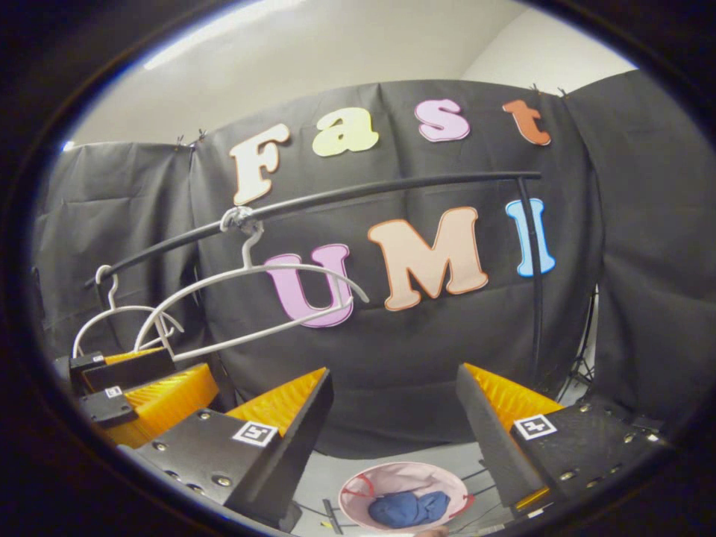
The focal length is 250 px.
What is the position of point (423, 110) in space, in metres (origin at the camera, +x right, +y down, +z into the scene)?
(0.222, -0.698, 0.706)

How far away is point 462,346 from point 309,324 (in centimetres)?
54.0

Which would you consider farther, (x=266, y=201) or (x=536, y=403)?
(x=266, y=201)

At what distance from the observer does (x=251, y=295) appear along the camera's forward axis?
2.688 feet

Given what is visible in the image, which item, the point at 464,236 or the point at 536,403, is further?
the point at 464,236

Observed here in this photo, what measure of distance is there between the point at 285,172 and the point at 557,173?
41.21 inches

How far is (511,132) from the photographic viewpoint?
63.8cm

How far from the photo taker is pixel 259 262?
2.672 ft

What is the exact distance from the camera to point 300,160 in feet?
2.555

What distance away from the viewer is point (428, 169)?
714 millimetres

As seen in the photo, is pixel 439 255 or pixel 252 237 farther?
pixel 439 255

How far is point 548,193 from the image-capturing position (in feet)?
2.054

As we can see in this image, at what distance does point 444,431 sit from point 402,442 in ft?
0.658

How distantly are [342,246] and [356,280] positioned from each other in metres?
0.132

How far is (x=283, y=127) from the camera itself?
77.1cm

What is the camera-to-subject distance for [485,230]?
0.687 m

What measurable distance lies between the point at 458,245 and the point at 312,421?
71.7 centimetres

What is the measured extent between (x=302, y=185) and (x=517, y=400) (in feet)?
2.805

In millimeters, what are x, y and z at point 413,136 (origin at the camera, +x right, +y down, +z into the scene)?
(180, -539, 719)

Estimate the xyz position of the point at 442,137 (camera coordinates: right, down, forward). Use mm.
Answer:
(285, -544, 703)

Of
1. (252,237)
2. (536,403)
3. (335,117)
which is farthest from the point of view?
(335,117)

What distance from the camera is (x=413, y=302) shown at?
2.433 feet

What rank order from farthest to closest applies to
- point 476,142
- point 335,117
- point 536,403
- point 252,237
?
point 335,117 > point 476,142 > point 252,237 > point 536,403
